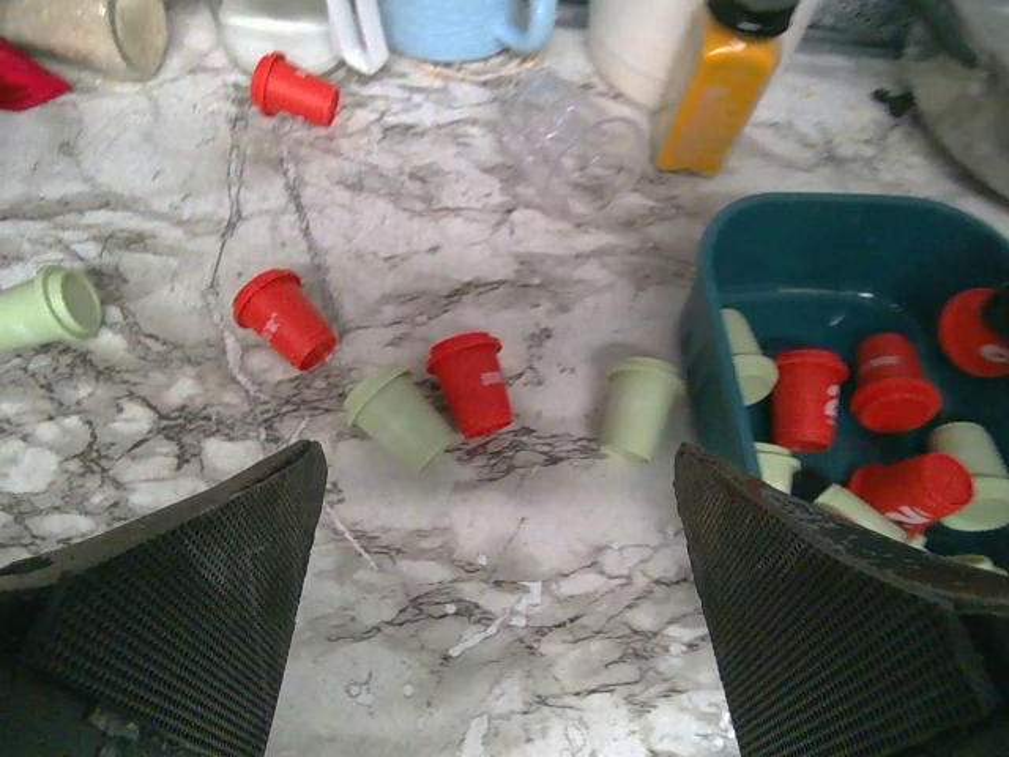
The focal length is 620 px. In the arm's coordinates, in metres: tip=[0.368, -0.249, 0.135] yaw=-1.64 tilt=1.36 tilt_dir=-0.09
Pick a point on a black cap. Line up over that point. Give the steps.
Black cap: at (768, 24)
Spot straight below the gripper: (456, 564)
Error right in the picture ~ 0.136 m
Error up in the picture ~ 0.234 m
Picture right, in the arm's axes = (cos(yaw), sin(yaw)) = (cos(-1.64), sin(-1.64)) = (-0.069, -0.998)
Picture up, in the arm's axes = (-sin(yaw), cos(yaw)) = (0.998, -0.069)
Move = error right * picture right + error up * picture up = 0.136 * (-0.069, -0.998) + 0.234 * (0.998, -0.069) = (0.224, -0.152) m
Goal = tip + move = (0.368, -0.249) + (0.224, -0.152) = (0.592, -0.401) m
Length of the move = sqrt(0.224**2 + (-0.152)**2) = 0.271 m
Lined up before moving (within 0.02 m)? 0.271 >= 0.02, so no
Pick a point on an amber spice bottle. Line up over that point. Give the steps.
Amber spice bottle: at (727, 62)
Spot straight below the gripper: (456, 564)
Error right in the picture ~ 0.124 m
Error up in the picture ~ 0.232 m
Picture right, in the arm's axes = (cos(yaw), sin(yaw)) = (cos(-1.64), sin(-1.64)) = (-0.069, -0.998)
Picture up, in the arm's axes = (-sin(yaw), cos(yaw)) = (0.998, -0.069)
Move = error right * picture right + error up * picture up = 0.124 * (-0.069, -0.998) + 0.232 * (0.998, -0.069) = (0.223, -0.140) m
Goal = tip + move = (0.368, -0.249) + (0.223, -0.140) = (0.591, -0.389) m
Length of the move = sqrt(0.223**2 + (-0.140)**2) = 0.263 m
Lined up before moving (within 0.02 m)? 0.263 >= 0.02, so no
